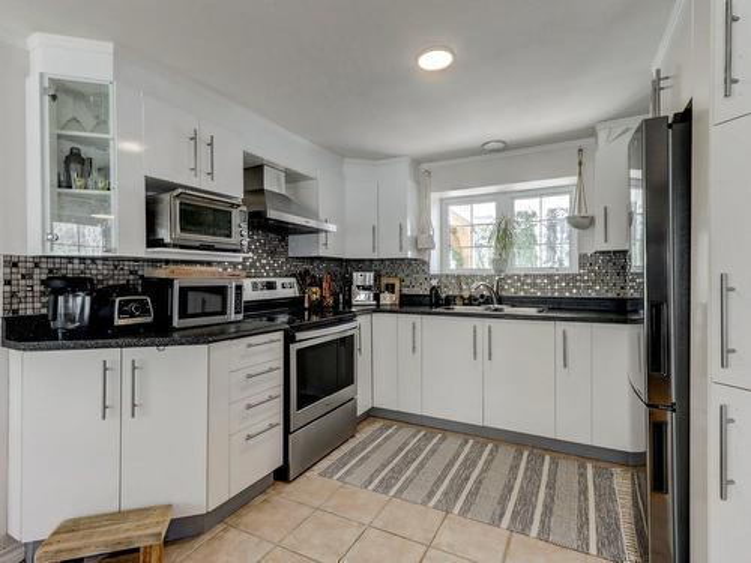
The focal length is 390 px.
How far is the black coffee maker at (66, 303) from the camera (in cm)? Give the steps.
Edges: (63, 275), (63, 332)
Actual size: about 26.0 cm
Apparent size = 332 - 275 = 57 px
Depth = focal length * actual size / apparent size = 390 * 26.0 / 57 = 177.9 cm
